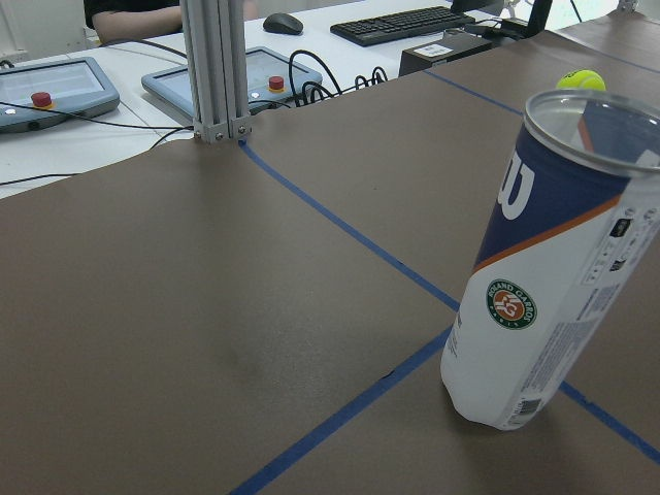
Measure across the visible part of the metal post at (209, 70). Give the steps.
Physical size ≈ 6.4 cm
Edge pixels: (189, 72), (244, 67)
Size in pixels = √((244 − 189)² + (72 − 67)²) = 55 px
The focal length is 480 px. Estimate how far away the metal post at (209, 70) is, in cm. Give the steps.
Depth = focal length × physical size / size in pixels = 480 × 6.4 / 55 = 55.9 cm
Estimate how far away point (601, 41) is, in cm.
101.5
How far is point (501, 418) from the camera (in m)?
0.308
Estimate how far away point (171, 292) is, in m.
0.407
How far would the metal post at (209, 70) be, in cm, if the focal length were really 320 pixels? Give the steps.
Depth = focal length × physical size / size in pixels = 320 × 6.4 / 55 = 37.2 cm
